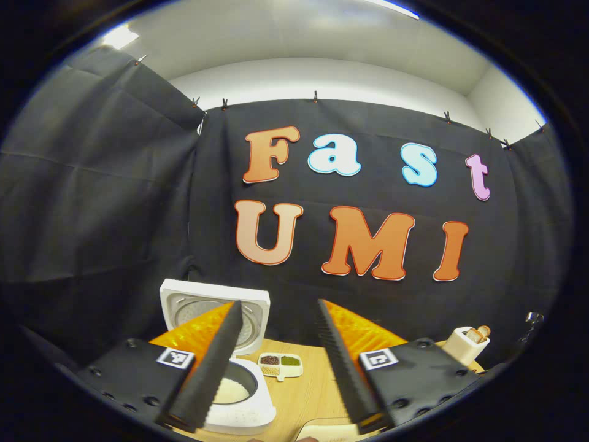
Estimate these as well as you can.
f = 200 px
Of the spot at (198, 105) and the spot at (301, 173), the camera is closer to the spot at (301, 173).
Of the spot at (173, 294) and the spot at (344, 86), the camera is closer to the spot at (173, 294).
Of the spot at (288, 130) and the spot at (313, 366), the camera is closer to the spot at (313, 366).
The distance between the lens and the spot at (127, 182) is 0.555 m.
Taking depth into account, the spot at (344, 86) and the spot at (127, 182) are 1.348 m apart.
